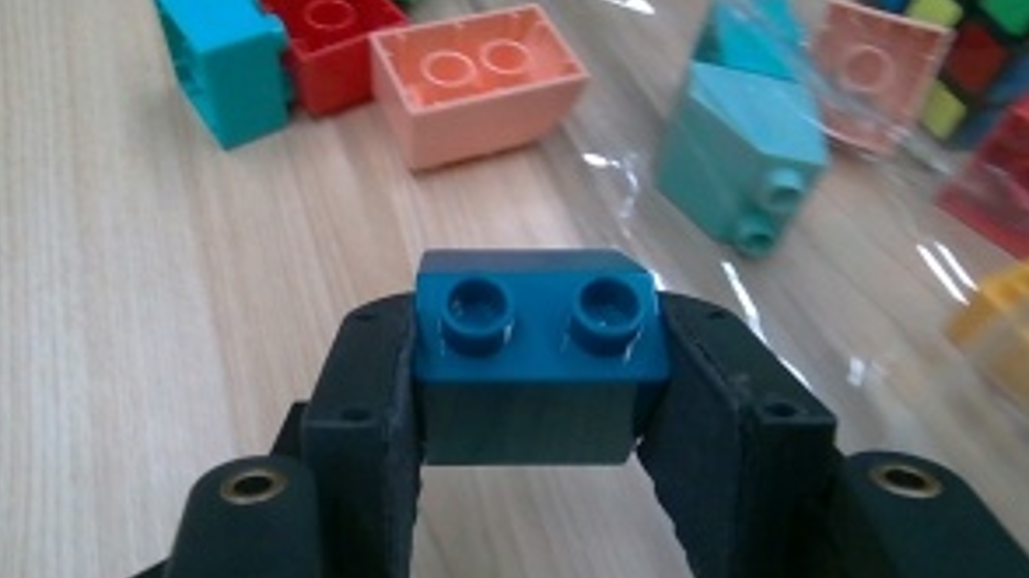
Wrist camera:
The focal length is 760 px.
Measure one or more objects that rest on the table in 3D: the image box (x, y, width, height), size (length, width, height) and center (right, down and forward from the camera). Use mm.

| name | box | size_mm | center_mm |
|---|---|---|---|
| orange toy block | [371, 4, 217, 168] | [51, 35, 25] | [-11, -50, 200] |

